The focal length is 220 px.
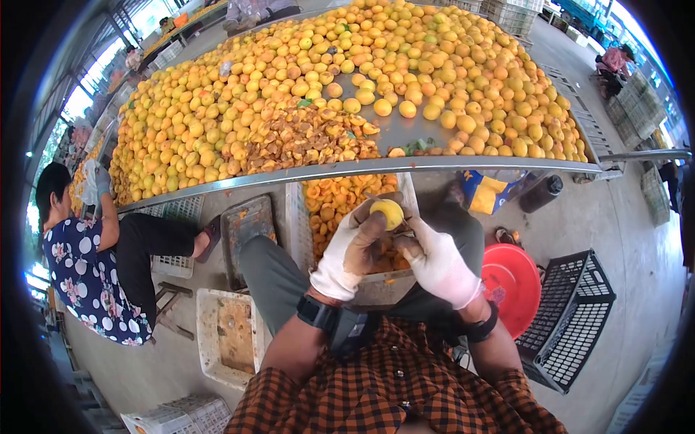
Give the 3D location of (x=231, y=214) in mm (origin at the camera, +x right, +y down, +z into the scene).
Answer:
(-628, -12, 958)

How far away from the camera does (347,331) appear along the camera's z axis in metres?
0.253

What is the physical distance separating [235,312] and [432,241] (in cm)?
92.9

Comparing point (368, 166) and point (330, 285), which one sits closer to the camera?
point (330, 285)

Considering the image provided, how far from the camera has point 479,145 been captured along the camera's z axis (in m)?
0.449

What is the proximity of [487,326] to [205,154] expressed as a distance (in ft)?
2.315

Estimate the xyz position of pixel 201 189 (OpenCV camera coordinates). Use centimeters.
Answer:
(-40.7, -7.1, 46.1)

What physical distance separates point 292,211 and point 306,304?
39.9 centimetres

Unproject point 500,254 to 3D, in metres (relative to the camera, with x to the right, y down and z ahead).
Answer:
(0.592, 0.161, 0.790)

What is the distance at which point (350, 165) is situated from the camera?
0.431 meters

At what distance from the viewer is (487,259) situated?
31.62 inches

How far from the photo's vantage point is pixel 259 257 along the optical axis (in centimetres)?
44.2

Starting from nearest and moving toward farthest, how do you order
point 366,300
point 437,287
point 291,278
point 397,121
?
point 437,287
point 291,278
point 397,121
point 366,300

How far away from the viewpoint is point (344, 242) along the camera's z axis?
269 millimetres

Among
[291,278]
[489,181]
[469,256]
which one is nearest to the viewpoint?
[469,256]

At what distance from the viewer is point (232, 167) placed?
0.469m

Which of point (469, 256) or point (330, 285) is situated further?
point (469, 256)

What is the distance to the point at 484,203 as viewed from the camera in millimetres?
820

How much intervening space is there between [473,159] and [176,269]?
1254 mm

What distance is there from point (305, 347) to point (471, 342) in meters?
0.237

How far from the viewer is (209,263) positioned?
34.41 inches

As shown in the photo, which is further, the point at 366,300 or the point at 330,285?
the point at 366,300

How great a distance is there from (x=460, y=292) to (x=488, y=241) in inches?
29.29
